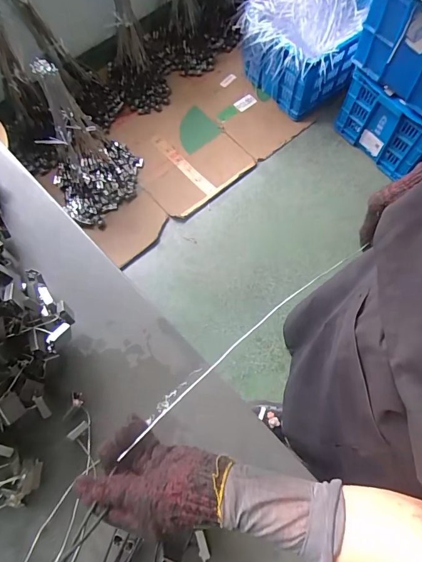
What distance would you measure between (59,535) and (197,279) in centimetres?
98.5

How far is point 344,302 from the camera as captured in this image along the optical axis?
1.697ft

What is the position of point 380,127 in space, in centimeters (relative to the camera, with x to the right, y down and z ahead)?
(65.4, -59.3, 139.5)

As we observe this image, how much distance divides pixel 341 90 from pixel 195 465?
167.0 cm

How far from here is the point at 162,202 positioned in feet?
5.008

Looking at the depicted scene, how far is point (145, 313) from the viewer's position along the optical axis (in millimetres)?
569

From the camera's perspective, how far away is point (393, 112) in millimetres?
1296

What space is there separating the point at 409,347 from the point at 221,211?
4.128 feet

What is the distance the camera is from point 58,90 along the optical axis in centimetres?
111.6

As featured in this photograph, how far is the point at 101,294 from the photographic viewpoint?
580 mm

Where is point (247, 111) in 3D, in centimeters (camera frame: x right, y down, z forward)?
(16.7, -77.7, 166.1)

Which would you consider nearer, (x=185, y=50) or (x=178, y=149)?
(x=178, y=149)

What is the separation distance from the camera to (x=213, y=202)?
1.515m

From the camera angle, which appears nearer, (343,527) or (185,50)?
(343,527)

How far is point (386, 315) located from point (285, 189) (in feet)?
4.152

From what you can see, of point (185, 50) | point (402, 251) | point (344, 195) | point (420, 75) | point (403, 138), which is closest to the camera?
point (402, 251)

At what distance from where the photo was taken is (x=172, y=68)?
1.778 m

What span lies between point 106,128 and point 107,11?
0.438m

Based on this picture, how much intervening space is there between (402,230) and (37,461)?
1.668ft

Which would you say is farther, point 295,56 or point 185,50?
point 185,50

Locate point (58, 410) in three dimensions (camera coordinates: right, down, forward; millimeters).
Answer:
(-214, 181, 505)

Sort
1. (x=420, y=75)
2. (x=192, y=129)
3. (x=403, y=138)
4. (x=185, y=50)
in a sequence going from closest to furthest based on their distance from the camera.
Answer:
(x=420, y=75) → (x=403, y=138) → (x=192, y=129) → (x=185, y=50)

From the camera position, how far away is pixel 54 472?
48.6 cm
